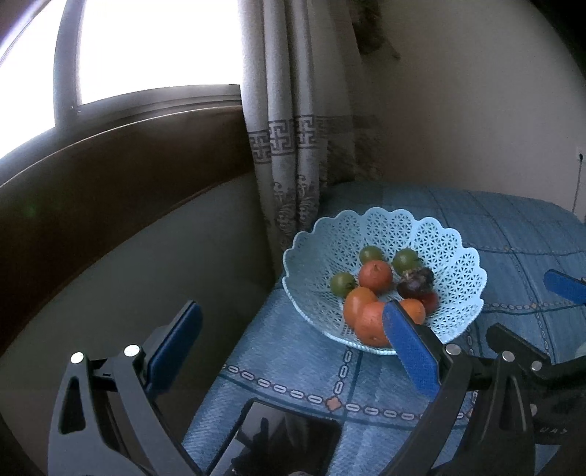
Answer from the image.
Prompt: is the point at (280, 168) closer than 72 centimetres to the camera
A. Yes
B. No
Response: A

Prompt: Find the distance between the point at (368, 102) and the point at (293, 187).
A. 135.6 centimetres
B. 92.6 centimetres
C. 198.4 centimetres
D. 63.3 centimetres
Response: D

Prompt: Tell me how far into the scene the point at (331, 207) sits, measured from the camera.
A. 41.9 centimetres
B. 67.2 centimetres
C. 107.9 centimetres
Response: A

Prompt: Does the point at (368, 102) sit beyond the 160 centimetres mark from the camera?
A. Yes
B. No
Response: B

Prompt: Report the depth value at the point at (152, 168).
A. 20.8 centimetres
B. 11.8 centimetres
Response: A

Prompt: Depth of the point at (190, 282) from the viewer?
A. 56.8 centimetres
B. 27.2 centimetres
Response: B

